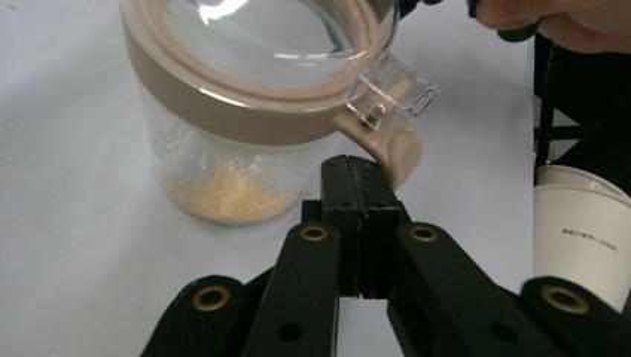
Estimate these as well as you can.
**Question:** Calculate the distance from the beige latch at <395, 153> to point <497, 332>.
**Answer:** Roughly 5.6 cm in a straight line.

**Question:** Which one is closer up, the beige latch at <395, 153> or the paper cup at <585, 243>?
**Answer:** The beige latch is in front.

**Question:** Give me the depth of point <552, 18>.
**Answer:** Depth: 18.4 cm.

**Question:** What depth does the camera see point <270, 333> at?
**Answer:** The camera is 4.8 cm from point <270, 333>.

**Question:** ok so point <104, 24> and point <445, 87>, which one is further away from the camera in this shot
**Answer:** It's point <445, 87>.

**Question:** Measure how far point <445, 87> and the paper cup at <585, 243> are from each other.
**Answer:** My estimate is 14.8 cm.

**Question:** Point <36, 188> farther than point <497, 332> by?
**Answer:** It's 9.1 cm deeper.

**Question:** Could you estimate how far point <514, 92> is from the camera?
**Answer:** 29.0 cm from the camera.

